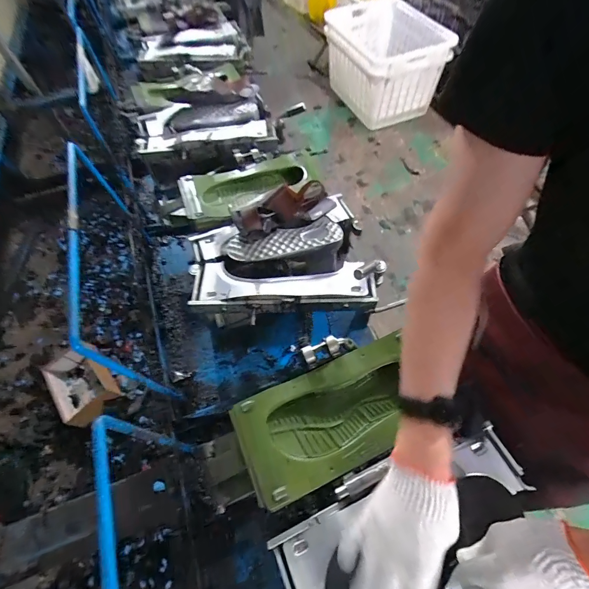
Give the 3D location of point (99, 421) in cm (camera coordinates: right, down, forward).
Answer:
(-22.9, 14.9, 38.0)

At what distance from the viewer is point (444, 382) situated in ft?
1.318

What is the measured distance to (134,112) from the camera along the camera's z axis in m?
1.274

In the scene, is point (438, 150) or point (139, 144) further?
point (438, 150)

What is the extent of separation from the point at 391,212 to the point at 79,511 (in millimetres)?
1937

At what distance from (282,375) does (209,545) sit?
0.337 meters

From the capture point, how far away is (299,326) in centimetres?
81.4

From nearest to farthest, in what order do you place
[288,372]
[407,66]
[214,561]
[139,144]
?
1. [214,561]
2. [288,372]
3. [139,144]
4. [407,66]

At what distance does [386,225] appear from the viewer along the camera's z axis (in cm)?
193.0

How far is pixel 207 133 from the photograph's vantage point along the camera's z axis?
1.011 meters

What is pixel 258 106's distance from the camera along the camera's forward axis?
1126mm

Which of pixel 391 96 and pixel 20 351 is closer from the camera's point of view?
pixel 20 351

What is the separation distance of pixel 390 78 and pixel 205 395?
8.008 feet

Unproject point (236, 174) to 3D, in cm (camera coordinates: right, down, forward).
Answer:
(-15.9, -33.1, 89.0)

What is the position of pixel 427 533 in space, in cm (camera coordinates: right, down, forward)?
(14.7, 26.3, 35.5)

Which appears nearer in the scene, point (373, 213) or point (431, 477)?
point (431, 477)

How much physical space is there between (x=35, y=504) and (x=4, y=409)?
0.490m

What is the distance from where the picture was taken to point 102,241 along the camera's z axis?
217.2cm

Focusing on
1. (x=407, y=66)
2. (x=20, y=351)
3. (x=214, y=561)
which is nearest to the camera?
(x=214, y=561)

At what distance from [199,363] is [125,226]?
2065 mm

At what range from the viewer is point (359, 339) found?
80.2 centimetres

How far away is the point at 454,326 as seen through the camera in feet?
1.345
